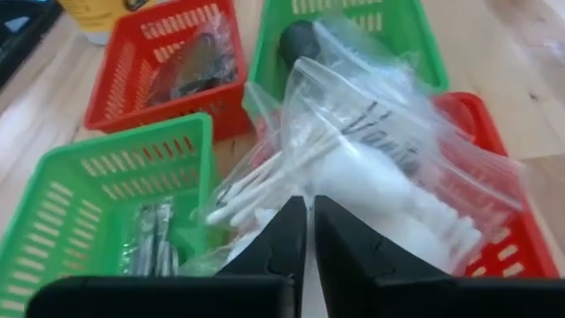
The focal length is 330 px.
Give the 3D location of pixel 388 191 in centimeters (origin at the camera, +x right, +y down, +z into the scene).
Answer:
(3.7, 1.1, 11.2)

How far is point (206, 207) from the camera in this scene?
151 mm

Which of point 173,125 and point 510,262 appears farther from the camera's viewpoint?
point 173,125

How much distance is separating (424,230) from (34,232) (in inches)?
7.94

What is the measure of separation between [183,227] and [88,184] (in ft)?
0.236

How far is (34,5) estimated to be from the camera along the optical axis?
1.508 feet

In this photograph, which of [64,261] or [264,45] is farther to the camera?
[264,45]

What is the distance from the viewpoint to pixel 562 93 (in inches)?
8.59

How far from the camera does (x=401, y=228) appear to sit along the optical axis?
113mm

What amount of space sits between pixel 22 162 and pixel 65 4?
19.1 cm

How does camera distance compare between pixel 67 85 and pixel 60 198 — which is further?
pixel 67 85

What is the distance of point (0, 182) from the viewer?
28.4cm

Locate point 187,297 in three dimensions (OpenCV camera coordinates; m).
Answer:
(-0.010, 0.015, 0.035)

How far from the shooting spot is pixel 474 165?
0.131 meters

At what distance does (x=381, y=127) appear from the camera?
0.126 m

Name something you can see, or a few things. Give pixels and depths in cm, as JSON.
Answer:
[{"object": "red basket", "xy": [533, 243], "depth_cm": 11.6}]

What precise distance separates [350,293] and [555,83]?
9.82 inches

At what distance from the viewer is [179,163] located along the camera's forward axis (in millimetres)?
213
